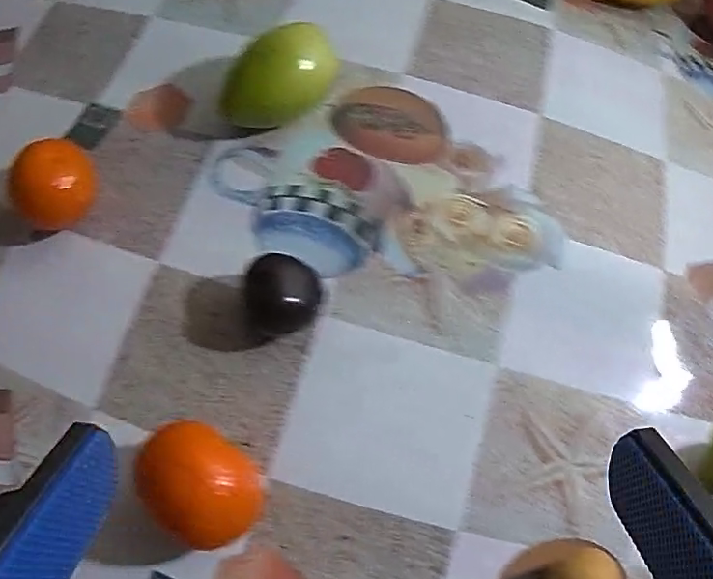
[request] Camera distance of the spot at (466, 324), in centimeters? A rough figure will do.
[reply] ~22 centimeters
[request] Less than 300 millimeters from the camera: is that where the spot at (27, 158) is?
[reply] yes
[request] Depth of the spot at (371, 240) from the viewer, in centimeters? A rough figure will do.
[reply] ~23 centimeters
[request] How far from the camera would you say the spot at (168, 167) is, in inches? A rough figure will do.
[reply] ~9 inches
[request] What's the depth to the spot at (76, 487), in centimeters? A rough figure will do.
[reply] ~9 centimeters
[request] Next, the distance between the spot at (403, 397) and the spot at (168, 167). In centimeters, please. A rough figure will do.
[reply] ~14 centimeters
